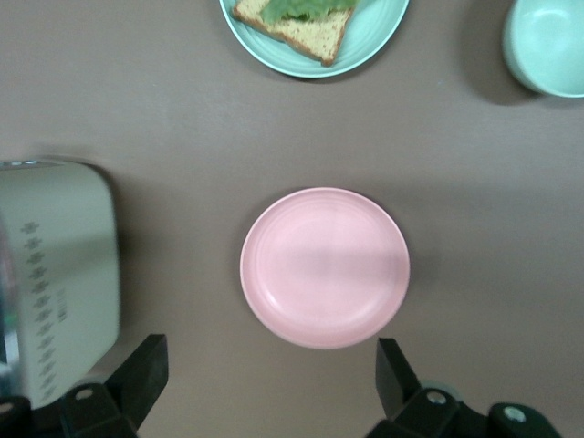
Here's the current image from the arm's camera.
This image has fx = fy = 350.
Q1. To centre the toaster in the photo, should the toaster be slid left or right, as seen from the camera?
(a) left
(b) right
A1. b

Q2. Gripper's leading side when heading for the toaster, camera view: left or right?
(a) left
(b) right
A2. a

